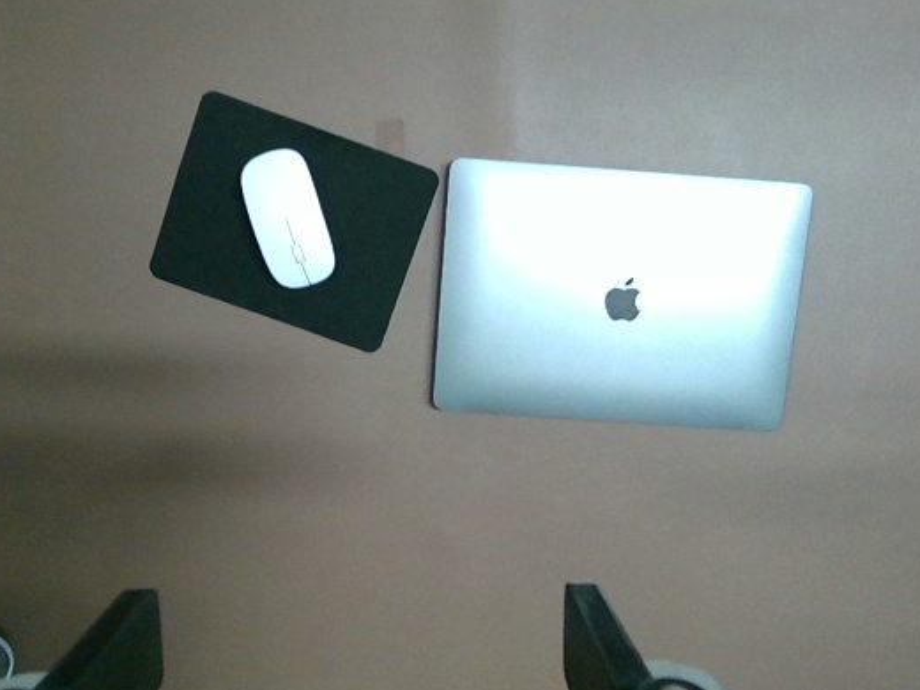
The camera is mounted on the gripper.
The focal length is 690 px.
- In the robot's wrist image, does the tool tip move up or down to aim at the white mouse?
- Up.
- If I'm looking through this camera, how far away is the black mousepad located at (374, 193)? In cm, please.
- Approximately 57.0 centimetres.
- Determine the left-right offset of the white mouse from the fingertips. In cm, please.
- Left: 9.1 centimetres.
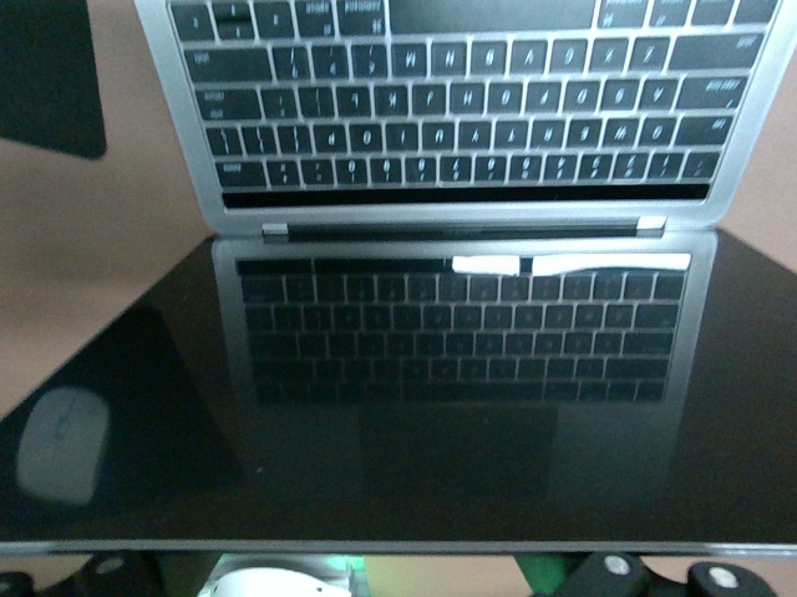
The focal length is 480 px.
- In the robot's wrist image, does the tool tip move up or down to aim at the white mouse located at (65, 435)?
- Up.
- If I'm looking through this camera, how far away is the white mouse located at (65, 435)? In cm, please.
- Approximately 14.5 centimetres.
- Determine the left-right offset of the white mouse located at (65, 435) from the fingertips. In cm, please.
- Left: 9.2 centimetres.
